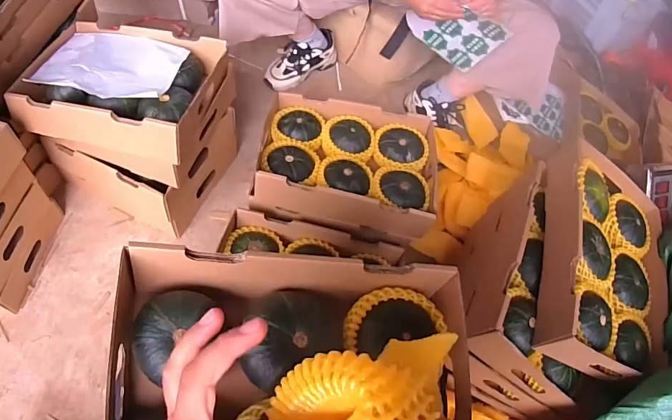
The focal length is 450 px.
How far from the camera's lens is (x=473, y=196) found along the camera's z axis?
90.2 centimetres

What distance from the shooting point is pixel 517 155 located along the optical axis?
3.345ft

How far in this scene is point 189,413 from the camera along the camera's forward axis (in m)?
0.21

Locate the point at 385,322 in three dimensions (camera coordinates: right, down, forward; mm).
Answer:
(54, 116, 453)

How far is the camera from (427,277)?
463 mm

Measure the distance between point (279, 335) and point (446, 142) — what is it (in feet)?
2.36

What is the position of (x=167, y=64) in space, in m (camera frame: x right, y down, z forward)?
(-0.285, -0.263, 0.712)

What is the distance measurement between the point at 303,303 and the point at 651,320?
59.7 centimetres

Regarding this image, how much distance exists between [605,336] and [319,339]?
0.42 m

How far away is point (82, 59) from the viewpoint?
67.7cm

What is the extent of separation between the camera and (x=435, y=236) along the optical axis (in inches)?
36.92

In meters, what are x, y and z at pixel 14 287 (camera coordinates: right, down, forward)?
(-0.626, 0.140, 0.693)

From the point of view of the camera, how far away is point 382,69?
112.6 centimetres

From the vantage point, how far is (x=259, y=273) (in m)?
0.42

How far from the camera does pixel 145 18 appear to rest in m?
1.19
